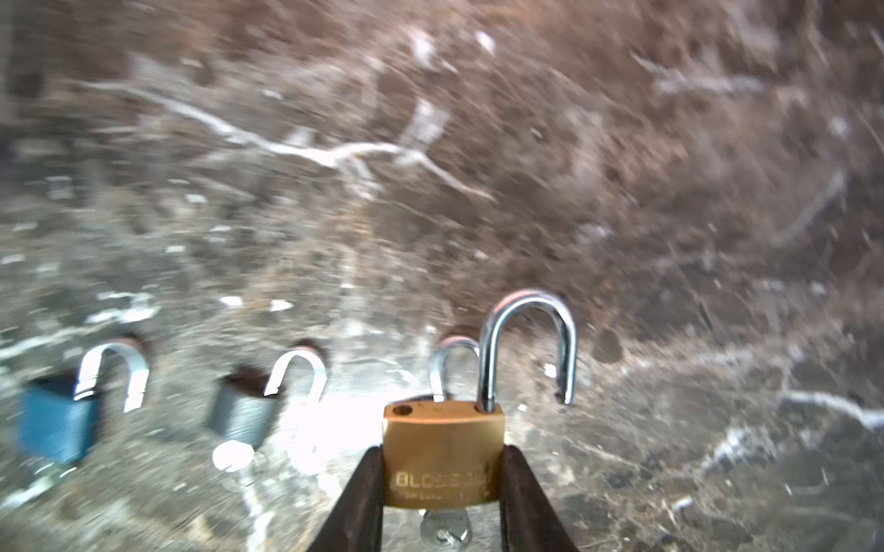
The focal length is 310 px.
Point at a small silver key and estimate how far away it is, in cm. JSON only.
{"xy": [446, 531], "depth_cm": 9.2}
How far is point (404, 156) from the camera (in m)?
0.157
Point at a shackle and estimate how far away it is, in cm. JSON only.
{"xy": [520, 300], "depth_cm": 8.5}
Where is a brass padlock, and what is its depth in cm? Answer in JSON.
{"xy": [443, 439], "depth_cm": 8.4}
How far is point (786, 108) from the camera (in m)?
0.144
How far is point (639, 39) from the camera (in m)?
0.145
